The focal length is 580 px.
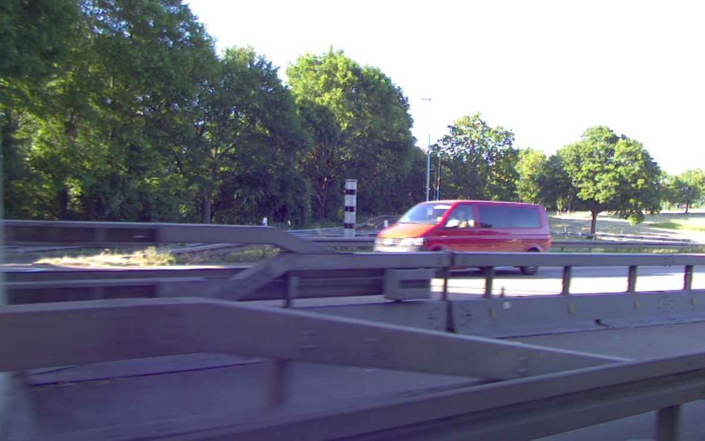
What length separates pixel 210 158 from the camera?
3443 centimetres

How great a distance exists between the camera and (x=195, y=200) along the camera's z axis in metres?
38.8

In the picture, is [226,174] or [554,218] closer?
[554,218]

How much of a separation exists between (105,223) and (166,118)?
85.9 ft

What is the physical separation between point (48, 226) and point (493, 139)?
7291cm

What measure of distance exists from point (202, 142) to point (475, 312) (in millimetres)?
28101

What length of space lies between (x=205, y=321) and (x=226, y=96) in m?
29.6

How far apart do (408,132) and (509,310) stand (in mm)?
49633

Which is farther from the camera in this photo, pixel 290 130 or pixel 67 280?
pixel 290 130

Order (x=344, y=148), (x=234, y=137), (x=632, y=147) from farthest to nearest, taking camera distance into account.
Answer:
(x=632, y=147) > (x=344, y=148) > (x=234, y=137)

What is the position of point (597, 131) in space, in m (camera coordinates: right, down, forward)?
(30.98, -10.80, 75.43)

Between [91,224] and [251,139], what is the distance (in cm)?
2971

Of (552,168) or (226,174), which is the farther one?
(552,168)

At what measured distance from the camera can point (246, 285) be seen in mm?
5255

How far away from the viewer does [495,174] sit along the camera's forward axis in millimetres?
74248

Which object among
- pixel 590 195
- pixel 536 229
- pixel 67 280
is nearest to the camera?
pixel 67 280

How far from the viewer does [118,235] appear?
15.8 ft

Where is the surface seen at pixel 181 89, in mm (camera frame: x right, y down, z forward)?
(-8384, -6132, 27974)

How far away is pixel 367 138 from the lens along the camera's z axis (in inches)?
2088

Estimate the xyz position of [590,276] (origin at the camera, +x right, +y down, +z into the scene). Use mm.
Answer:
(5758, 1294, 14390)

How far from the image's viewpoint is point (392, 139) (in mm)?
54170

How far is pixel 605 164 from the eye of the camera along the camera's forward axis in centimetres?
7154

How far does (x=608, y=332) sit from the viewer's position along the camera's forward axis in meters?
7.20
